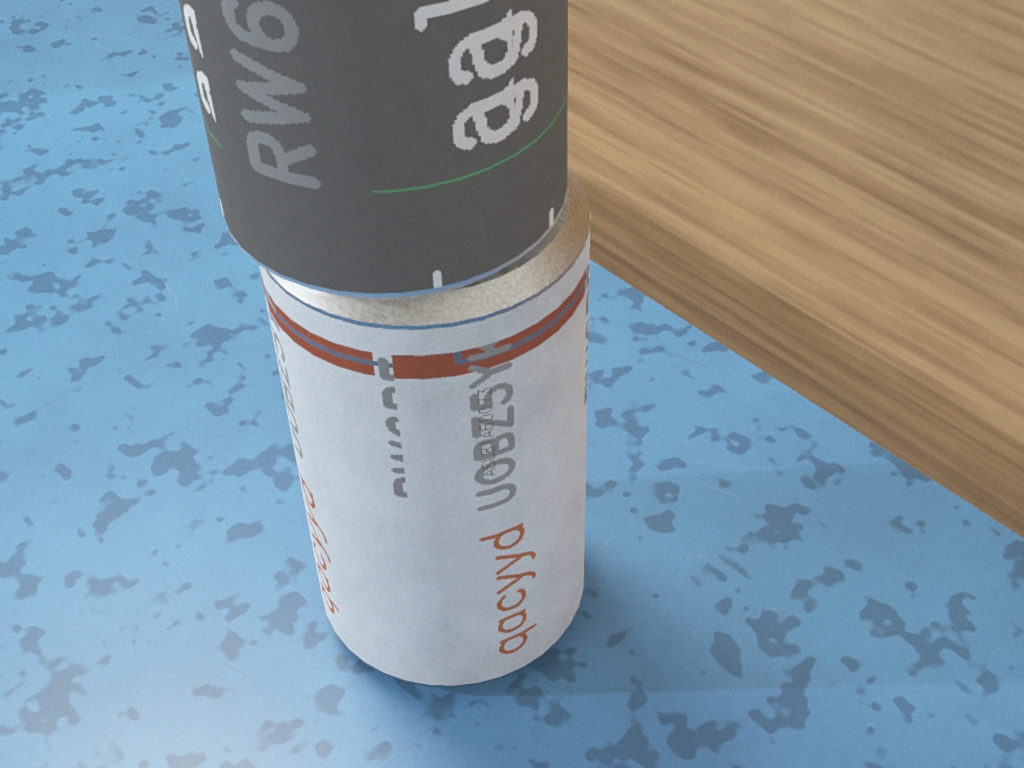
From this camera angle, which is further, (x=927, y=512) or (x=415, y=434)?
(x=927, y=512)

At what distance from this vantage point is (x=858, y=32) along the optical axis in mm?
399

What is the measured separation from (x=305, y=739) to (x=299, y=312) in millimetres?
117

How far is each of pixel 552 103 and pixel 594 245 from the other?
0.307m

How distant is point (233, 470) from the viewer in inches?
15.37

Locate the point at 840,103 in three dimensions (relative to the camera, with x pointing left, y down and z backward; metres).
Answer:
(-0.097, -0.083, -0.417)

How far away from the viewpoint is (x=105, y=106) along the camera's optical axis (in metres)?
0.526

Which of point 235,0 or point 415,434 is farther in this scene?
point 415,434

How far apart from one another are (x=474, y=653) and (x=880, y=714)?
0.315 feet

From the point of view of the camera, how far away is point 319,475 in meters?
0.297

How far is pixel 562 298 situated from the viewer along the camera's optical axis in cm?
26.8

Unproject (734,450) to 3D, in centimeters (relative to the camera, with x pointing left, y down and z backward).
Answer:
(-6.2, 1.8, -39.1)

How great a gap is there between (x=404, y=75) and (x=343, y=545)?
0.125 metres

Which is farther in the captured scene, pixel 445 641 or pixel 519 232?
pixel 445 641

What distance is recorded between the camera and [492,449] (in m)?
0.280

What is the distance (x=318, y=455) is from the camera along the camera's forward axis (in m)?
0.292

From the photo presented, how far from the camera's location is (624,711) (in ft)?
1.087
